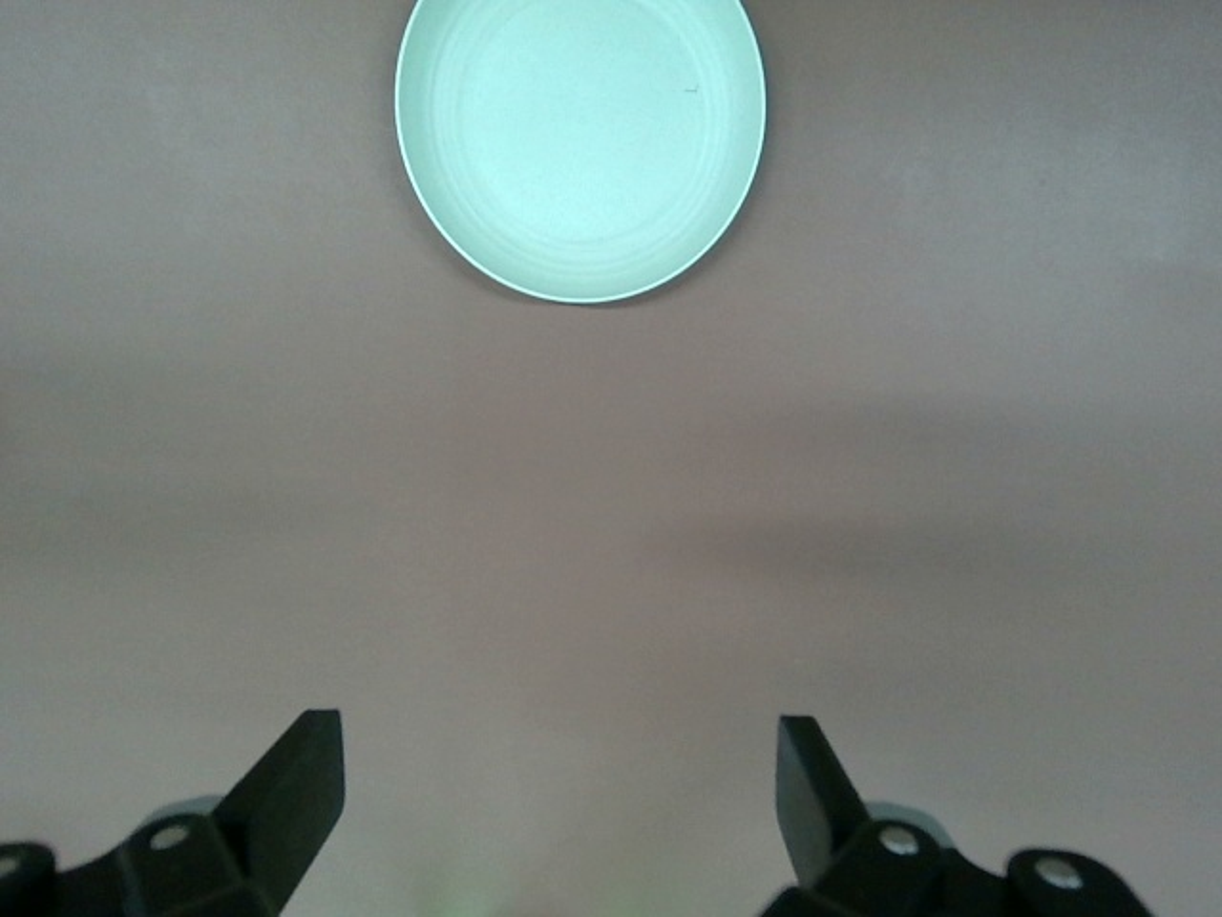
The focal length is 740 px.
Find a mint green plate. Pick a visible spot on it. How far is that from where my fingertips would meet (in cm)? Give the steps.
Where the fingertips would meet: at (567, 730), depth ≈ 16.4 cm
Mint green plate: at (579, 134), depth ≈ 47.1 cm
Forward = object depth - fingertip depth = 47.1 - 16.4 = 30.7 cm
Right of the fingertips ≈ -1.2 cm
Down from the fingertips ≈ -26.9 cm
Distance = √(forward² + right² + down²) = √(30.7² + (-1.2)² + (-26.9)²) = 40.8 cm
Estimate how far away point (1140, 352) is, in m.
0.514
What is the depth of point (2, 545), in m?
0.547
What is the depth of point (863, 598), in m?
0.563
